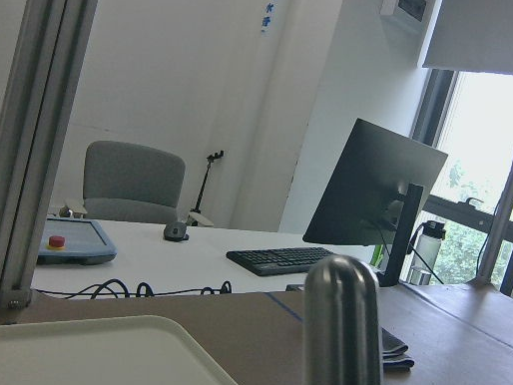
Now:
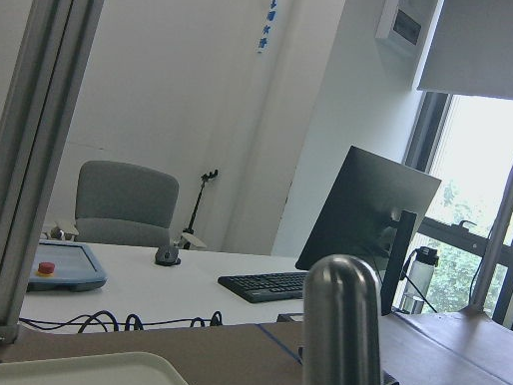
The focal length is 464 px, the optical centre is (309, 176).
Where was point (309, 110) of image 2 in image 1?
[314, 88]
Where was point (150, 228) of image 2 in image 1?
[157, 208]
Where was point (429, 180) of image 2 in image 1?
[436, 153]
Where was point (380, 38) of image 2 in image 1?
[385, 15]
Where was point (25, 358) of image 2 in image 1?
[39, 320]
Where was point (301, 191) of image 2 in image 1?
[307, 169]
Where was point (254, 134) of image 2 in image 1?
[258, 113]
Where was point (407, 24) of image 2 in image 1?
[412, 0]
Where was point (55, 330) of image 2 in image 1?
[67, 298]
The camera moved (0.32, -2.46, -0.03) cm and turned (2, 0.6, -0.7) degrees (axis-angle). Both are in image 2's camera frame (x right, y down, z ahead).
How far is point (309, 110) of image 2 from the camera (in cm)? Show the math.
In image 1: (314, 88)
Lens distortion: small
With the camera's turn undone = (314, 88) rotated by (-2, -0.6, 0.7) degrees = (310, 105)
Parallax in y = 105 − 110 = -5 px, too small to triangulate
Depth ≈ 241.0 cm
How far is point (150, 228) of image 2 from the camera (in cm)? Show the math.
In image 1: (157, 208)
Lens distortion: small
With the camera's turn undone = (157, 208) rotated by (-2, -0.6, 0.7) degrees = (151, 223)
Parallax in y = 223 − 228 = -5 px, too small to triangulate
Depth ≈ 210.2 cm
